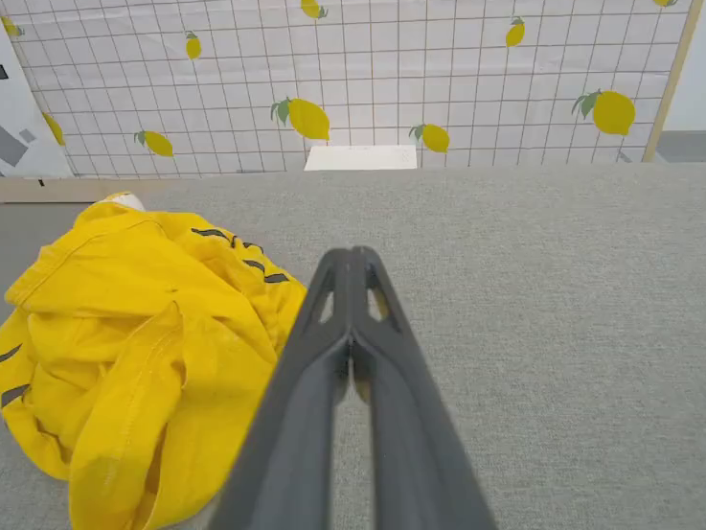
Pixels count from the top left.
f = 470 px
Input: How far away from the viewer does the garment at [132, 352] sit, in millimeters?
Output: 213 mm
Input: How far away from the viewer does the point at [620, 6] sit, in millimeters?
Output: 775 mm
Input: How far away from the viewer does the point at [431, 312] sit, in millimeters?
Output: 303 mm
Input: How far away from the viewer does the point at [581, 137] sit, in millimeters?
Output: 936 mm
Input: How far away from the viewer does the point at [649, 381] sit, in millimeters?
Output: 256 mm
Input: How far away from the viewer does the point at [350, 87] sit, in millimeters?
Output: 895 mm
